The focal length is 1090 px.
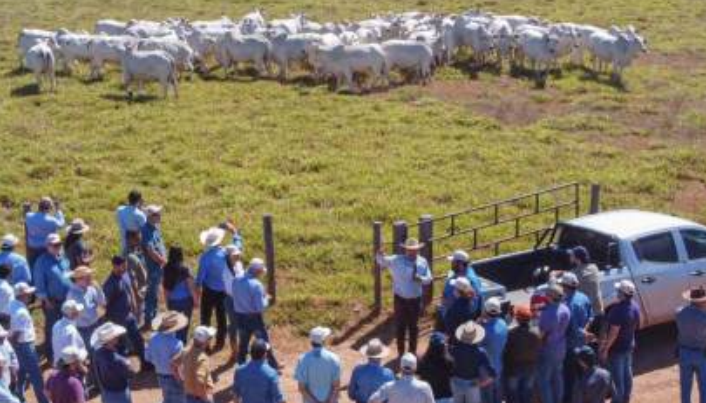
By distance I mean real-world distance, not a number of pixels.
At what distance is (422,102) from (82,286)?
54.5 ft

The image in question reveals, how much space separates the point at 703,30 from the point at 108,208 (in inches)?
984

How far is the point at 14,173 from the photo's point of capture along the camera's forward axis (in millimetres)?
21158

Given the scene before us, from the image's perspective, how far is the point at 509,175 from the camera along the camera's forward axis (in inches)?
826

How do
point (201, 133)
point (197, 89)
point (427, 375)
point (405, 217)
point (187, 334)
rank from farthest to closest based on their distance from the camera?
1. point (197, 89)
2. point (201, 133)
3. point (405, 217)
4. point (187, 334)
5. point (427, 375)

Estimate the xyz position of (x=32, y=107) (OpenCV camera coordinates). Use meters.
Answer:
(-7.90, -2.32, 26.56)

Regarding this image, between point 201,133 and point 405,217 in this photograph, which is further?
point 201,133

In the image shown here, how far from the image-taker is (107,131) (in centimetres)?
2440

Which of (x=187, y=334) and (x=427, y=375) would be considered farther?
(x=187, y=334)

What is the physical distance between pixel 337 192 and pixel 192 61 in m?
12.3

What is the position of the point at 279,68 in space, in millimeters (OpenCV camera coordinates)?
(-2148, -3884, 31742)

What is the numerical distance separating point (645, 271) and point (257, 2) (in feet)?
105

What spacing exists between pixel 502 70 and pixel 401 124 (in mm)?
7815

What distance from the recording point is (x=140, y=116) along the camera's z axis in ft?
84.7

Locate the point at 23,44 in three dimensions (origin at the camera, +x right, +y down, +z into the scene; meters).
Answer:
(-9.36, -4.46, 30.55)

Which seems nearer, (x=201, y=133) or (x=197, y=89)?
(x=201, y=133)

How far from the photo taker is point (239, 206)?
63.6 feet

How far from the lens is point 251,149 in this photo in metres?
23.1

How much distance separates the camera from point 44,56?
93.8 ft

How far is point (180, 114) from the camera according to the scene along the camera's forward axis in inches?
1029

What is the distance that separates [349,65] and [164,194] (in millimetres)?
10173

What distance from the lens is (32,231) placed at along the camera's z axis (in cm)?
1509

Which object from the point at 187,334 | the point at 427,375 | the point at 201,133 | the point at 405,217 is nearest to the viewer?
the point at 427,375
